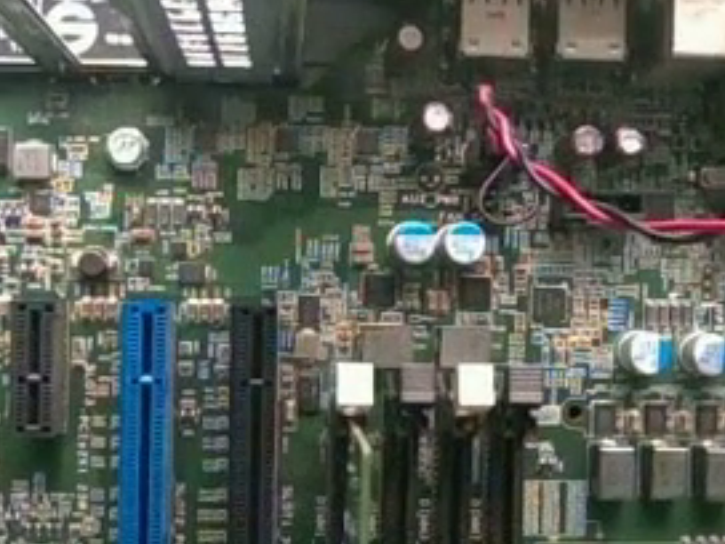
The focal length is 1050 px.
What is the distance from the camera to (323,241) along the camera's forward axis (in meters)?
0.21

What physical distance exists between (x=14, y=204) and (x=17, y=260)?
0.01m

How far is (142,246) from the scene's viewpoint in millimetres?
205

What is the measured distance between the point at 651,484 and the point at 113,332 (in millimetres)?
109

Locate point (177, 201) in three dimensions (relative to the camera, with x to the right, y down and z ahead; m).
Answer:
(-0.036, -0.014, 0.206)

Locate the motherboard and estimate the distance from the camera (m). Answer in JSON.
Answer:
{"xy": [11, 172], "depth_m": 0.203}

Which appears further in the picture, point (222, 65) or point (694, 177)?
point (694, 177)

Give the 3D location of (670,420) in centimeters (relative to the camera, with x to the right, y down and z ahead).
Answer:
(6.1, 3.0, 21.1)

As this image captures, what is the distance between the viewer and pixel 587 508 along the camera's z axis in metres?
0.21

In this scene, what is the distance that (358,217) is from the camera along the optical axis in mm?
208

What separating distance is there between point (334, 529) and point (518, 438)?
1.57 inches

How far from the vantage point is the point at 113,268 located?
0.20 metres

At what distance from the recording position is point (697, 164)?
21.4 centimetres

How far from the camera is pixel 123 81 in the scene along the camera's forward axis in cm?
20.6

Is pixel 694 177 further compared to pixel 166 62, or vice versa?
pixel 694 177

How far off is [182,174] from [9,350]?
4.8cm

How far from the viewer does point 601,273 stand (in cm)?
21.2
